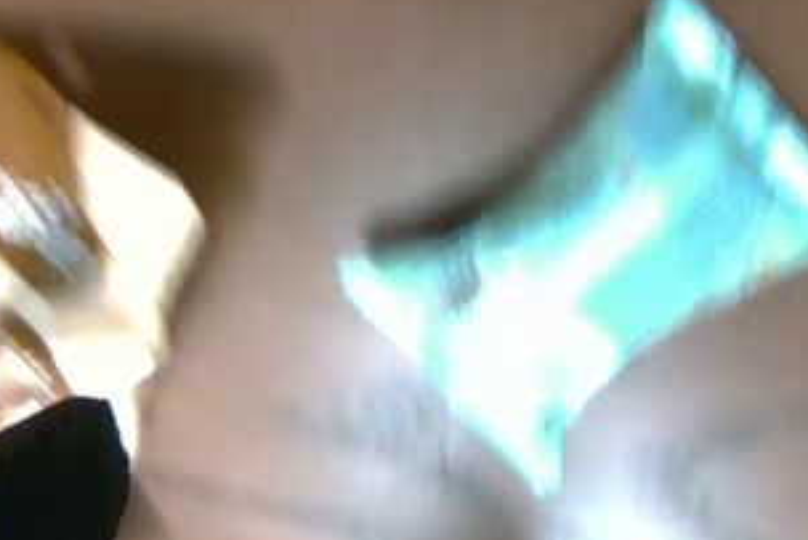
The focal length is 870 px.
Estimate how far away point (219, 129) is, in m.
0.27
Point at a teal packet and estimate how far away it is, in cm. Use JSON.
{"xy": [692, 198], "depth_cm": 23.5}
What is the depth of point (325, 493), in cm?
28.5
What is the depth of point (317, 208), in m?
0.27
